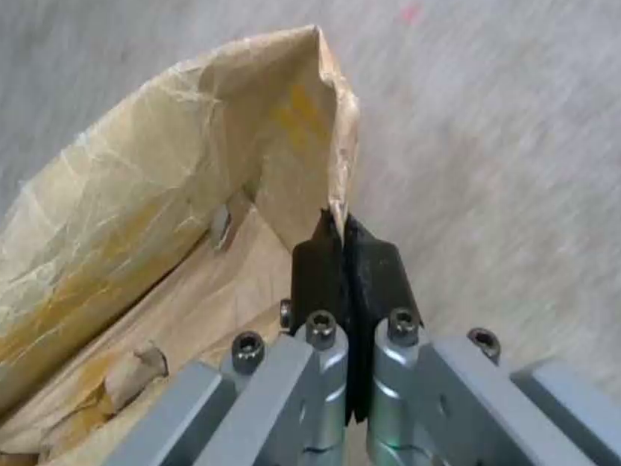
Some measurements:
* **the spot at (x=441, y=156) camera range:** 0.196 metres.
* **the spot at (x=451, y=297) z-depth:** 0.176 metres.
* **distance from the spot at (x=146, y=41) to the spot at (x=451, y=297):** 0.198 metres.
* **the spot at (x=421, y=247) distance from lens:** 0.183 metres.
* **closer: the spot at (x=441, y=315) or the spot at (x=146, y=41):** The spot at (x=441, y=315).
* **distance camera to the spot at (x=565, y=47):** 0.219 metres.
* **the spot at (x=495, y=53) depth from viewpoint:** 0.216 metres.
